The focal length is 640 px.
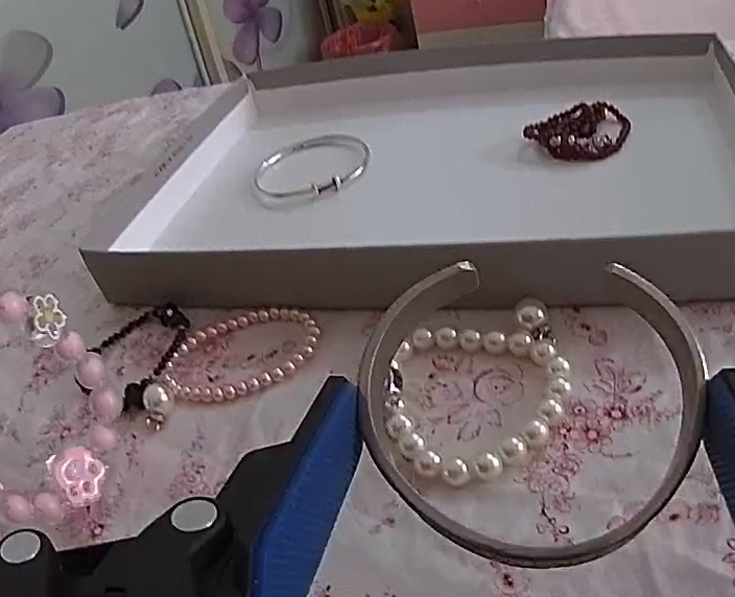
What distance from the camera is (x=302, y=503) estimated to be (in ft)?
0.307

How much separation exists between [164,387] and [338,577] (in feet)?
0.382

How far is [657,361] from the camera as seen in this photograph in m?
0.207

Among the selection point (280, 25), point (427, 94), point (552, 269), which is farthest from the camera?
point (280, 25)

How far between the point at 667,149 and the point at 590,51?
10.0 centimetres

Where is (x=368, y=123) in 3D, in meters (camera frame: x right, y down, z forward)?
(-0.002, -0.110, 0.401)

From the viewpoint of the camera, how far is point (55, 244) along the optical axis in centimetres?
40.0

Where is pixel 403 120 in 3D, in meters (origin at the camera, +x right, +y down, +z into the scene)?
(0.021, -0.110, 0.392)

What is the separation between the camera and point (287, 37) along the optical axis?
2.073 metres

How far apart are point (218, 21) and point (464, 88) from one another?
4.980 ft

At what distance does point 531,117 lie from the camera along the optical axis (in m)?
0.354

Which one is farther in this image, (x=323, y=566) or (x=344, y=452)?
(x=323, y=566)

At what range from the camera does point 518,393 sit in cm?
21.6

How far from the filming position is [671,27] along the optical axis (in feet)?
3.749

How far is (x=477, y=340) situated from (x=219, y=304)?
0.410ft

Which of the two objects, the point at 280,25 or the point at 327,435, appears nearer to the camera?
the point at 327,435

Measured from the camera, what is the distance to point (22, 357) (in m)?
0.314

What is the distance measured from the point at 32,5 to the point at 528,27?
1.449 meters

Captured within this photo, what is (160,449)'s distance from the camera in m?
0.242

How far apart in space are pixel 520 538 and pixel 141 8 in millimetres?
1567

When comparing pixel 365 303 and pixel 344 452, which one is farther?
pixel 365 303

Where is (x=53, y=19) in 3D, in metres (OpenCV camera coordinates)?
(-0.694, -0.536, 1.147)

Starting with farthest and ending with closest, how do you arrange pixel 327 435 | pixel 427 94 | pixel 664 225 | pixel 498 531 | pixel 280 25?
pixel 280 25 → pixel 427 94 → pixel 664 225 → pixel 498 531 → pixel 327 435
